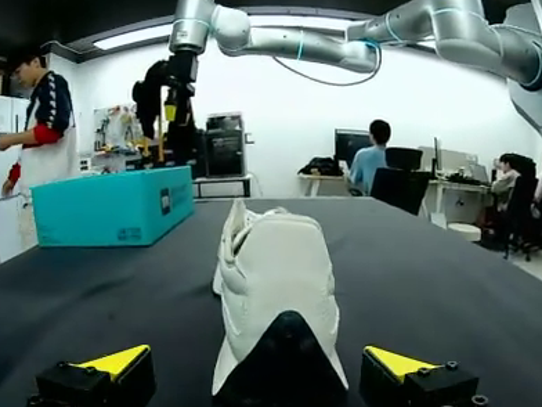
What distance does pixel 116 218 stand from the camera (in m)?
0.50

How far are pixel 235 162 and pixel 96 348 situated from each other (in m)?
2.73

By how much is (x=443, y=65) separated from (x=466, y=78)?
421 millimetres

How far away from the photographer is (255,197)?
130.57 inches

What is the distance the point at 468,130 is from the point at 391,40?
356.4 cm

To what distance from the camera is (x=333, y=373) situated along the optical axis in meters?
0.15

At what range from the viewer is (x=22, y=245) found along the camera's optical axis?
2.29 metres

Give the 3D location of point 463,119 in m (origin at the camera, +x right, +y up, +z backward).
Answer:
(2.598, 1.217, -3.224)

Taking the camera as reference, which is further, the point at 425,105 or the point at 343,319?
the point at 425,105

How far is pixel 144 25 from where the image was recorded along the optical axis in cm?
268.7

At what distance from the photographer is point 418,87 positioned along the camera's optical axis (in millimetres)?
3184

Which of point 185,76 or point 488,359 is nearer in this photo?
point 488,359

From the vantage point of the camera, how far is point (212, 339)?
0.755 feet

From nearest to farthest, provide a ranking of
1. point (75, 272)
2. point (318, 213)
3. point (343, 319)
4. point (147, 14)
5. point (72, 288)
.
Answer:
point (343, 319) → point (72, 288) → point (75, 272) → point (318, 213) → point (147, 14)

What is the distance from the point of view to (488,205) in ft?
9.57

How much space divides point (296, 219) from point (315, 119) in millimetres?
3257

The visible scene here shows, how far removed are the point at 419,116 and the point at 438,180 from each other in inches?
36.87

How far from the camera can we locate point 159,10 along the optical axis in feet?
8.67

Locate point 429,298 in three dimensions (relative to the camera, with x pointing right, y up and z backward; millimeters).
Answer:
(186, -104, -292)

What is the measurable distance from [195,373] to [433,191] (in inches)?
130.52

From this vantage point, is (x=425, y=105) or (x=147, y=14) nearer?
(x=147, y=14)

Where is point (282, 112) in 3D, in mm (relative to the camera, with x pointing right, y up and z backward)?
(137, 1032, -3209)

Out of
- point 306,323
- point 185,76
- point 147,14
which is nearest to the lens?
point 306,323
